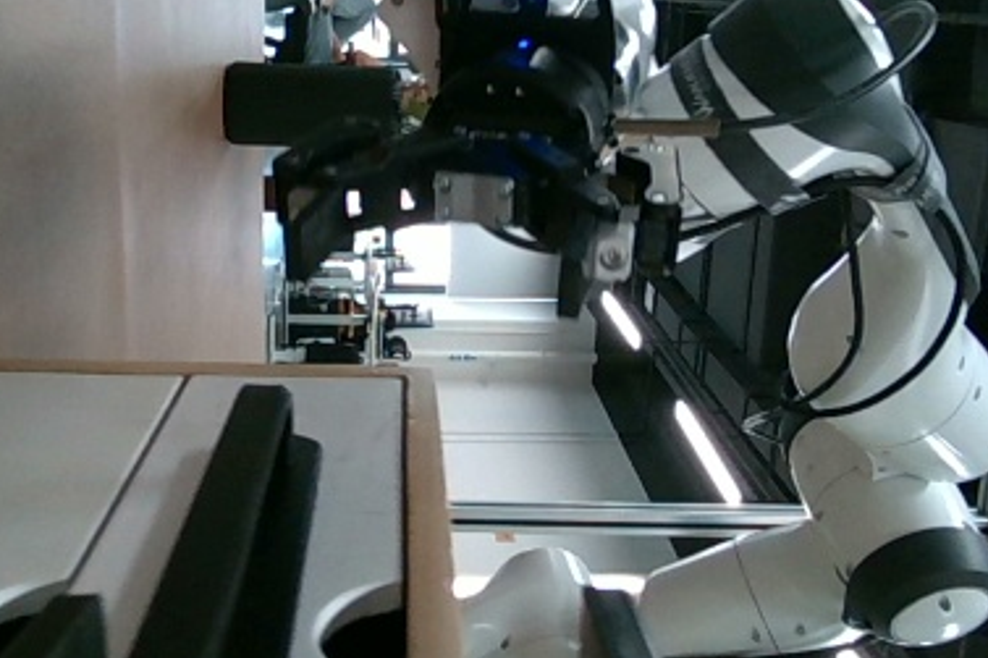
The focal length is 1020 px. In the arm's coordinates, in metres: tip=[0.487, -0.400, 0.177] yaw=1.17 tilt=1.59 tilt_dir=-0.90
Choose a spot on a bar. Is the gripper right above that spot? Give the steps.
Bar: pixel (221, 609)
Where the gripper would land: left of the image
Error right in the image ≈ -0.014 m, ignoring height (the point only appears right of the landing spot because of the viewpoint)
Error up in the image ≈ -0.013 m
Image right, in the arm's axes = (cos(yaw), sin(yaw)) = (cos(1.17), sin(1.17)) = (0.390, 0.921)
Image up, in the arm's axes = (-sin(yaw), cos(yaw)) = (-0.921, 0.390)
Move = error right × image right + error up × image up = -0.014 × (0.390, 0.921) + (-0.013) × (-0.921, 0.390) = (0.007, -0.018) m
Target = tip + move = (0.487, -0.400) + (0.007, -0.018) = (0.494, -0.418) m
Distance to move = √(0.007² + (-0.018)²) = 0.019 m
Lined up (within 0.02 m)? 0.019 < 0.02, so yes
